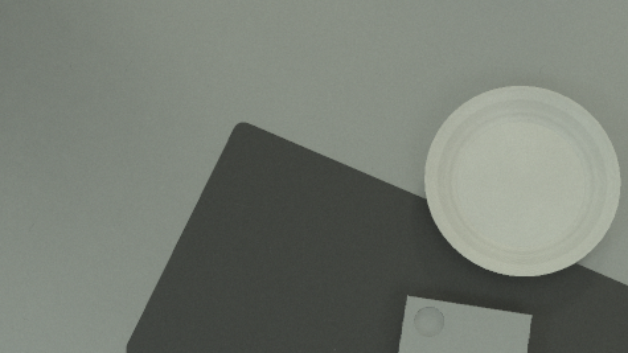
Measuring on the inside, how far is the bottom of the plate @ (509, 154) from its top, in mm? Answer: 15 millimetres
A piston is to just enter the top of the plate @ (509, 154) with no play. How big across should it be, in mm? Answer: 155 millimetres
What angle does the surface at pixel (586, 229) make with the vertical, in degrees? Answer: 60°
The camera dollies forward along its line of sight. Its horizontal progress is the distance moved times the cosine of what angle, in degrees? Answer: 76°
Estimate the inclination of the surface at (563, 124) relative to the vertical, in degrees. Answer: 60°
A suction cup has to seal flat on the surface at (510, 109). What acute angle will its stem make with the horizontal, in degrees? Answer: 60°
